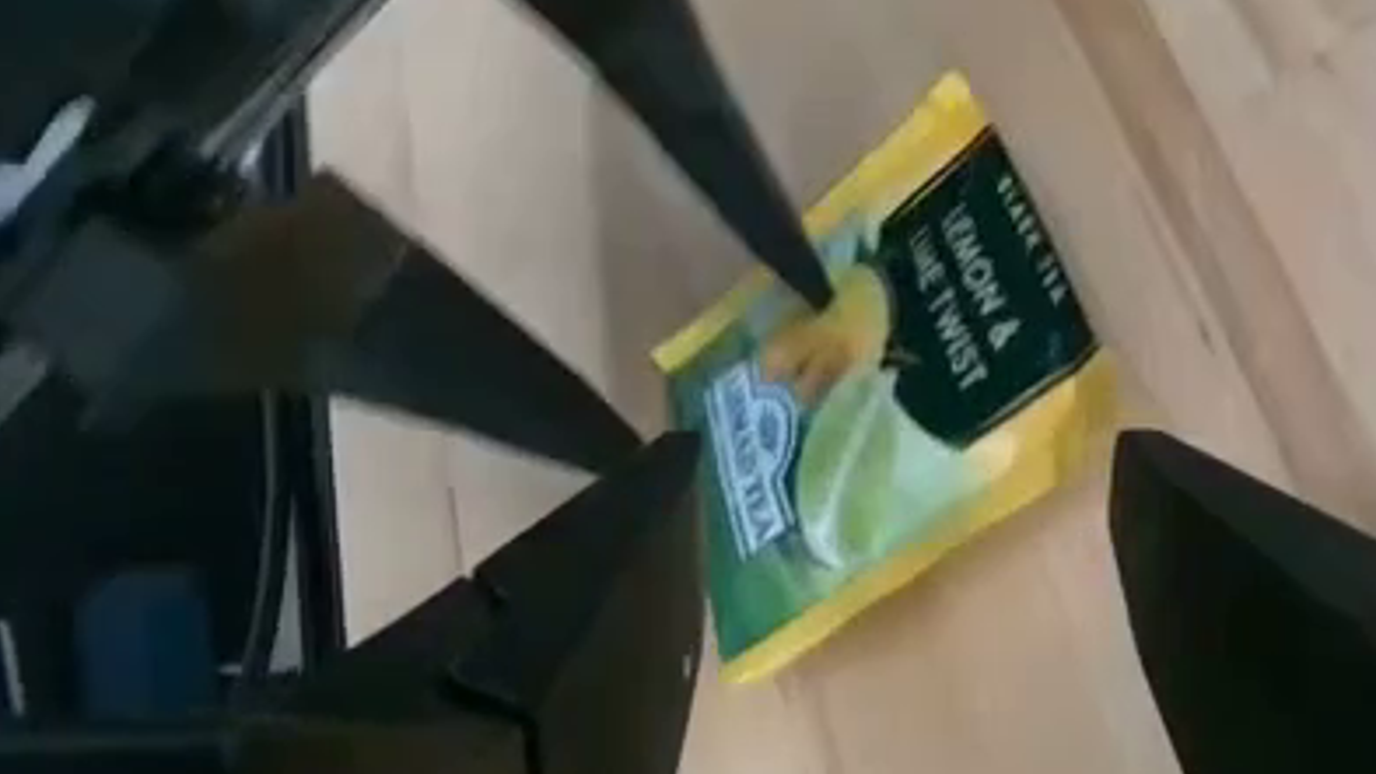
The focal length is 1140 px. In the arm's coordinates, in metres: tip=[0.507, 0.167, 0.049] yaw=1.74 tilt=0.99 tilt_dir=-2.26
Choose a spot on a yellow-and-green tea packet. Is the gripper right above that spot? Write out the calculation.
Yellow-and-green tea packet: pixel (908, 411)
Going straight down, the gripper lands at: (1168, 515)
Gap right in the image ≈ -0.036 m
Gap up in the image ≈ 0.017 m
Image right, in the arm's axes = (cos(yaw), sin(yaw)) = (cos(1.74), sin(1.74)) = (-0.168, 0.986)
Image up, in the arm's axes = (-sin(yaw), cos(yaw)) = (-0.986, -0.168)
Move = gap right · image right + gap up · image up = -0.036 · (-0.168, 0.986) + 0.017 · (-0.986, -0.168) = (-0.011, -0.038) m
Target = tip + move = (0.507, 0.167) + (-0.011, -0.038) = (0.496, 0.129) m
Distance to move = √((-0.011)² + (-0.038)²) = 0.040 m
Lined up (within 0.02 m)? 0.040 ≥ 0.02, so no
